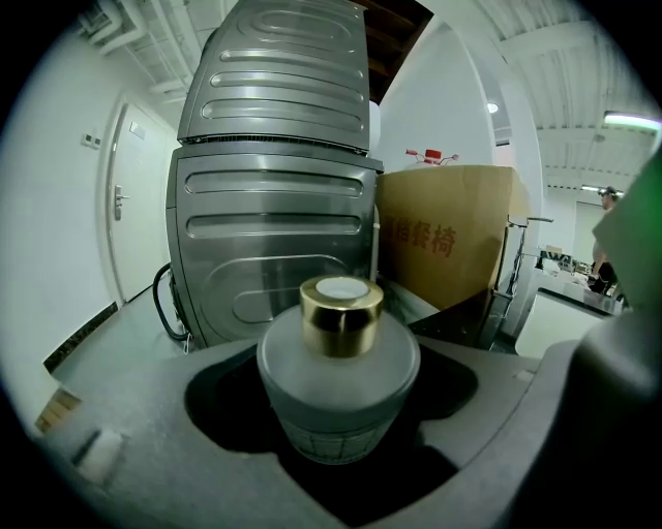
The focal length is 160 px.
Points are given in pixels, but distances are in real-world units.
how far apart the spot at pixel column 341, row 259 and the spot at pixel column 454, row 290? 0.353 m
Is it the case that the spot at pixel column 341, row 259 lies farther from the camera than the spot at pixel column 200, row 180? yes
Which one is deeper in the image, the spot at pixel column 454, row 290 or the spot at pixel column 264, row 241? the spot at pixel column 454, row 290
